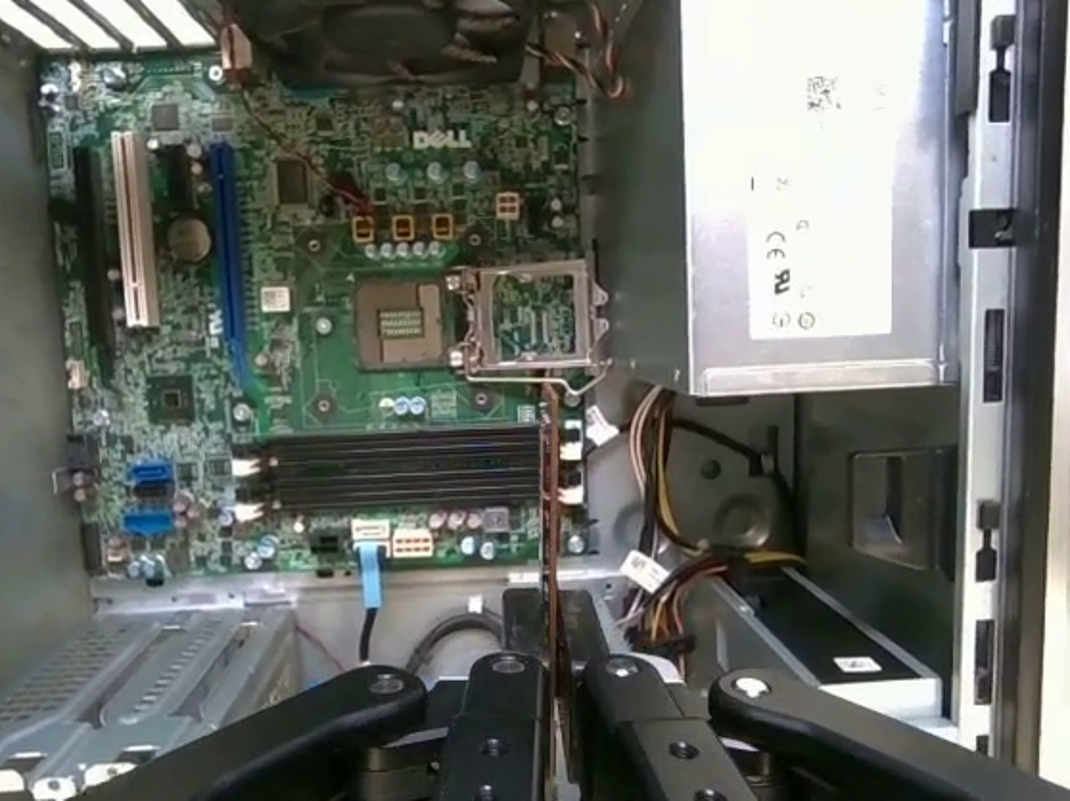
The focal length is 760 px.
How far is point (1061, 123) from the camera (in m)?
0.20
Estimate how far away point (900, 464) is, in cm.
22.8
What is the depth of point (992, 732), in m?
0.23
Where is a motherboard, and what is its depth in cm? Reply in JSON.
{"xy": [361, 322], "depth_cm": 35.4}
